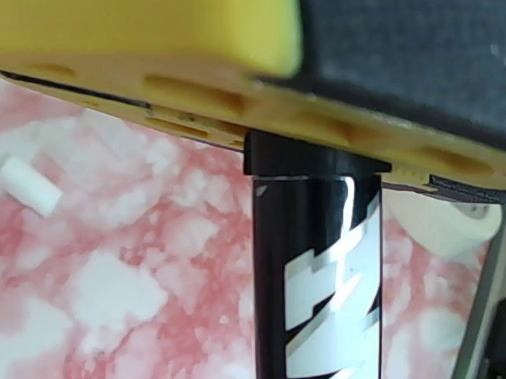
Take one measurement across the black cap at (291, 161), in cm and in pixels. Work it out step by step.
Actual size ≈ 1.2 cm
Endpoints: (243, 151), (360, 177)
Size in pixels = √((360 - 243)² + (177 - 151)²) = 120 px
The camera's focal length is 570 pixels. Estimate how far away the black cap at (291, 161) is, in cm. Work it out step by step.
Depth = focal length × actual size / size in pixels = 570 × 1.2 / 120 = 5.7 cm
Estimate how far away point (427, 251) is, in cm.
42.5
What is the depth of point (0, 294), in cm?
21.6
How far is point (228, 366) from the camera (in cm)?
27.0
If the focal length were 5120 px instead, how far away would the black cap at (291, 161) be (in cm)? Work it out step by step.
Depth = focal length × actual size / size in pixels = 5120 × 1.2 / 120 = 51.2 cm
